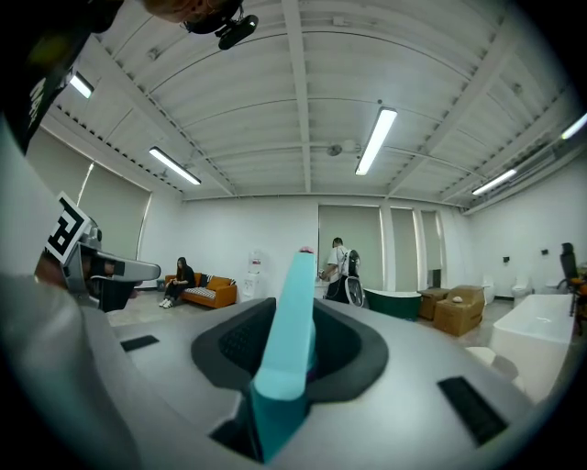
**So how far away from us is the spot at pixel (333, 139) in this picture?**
I'd say 1.75m.

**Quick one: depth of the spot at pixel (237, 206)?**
Somewhere near 3.35m.

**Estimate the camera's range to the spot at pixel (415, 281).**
It's about 2.58m away.

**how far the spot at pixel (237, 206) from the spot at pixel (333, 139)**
2.67m or so.

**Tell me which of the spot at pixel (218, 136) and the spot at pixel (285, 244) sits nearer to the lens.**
The spot at pixel (218, 136) is closer.

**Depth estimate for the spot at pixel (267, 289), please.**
It's roughly 2.84m from the lens.

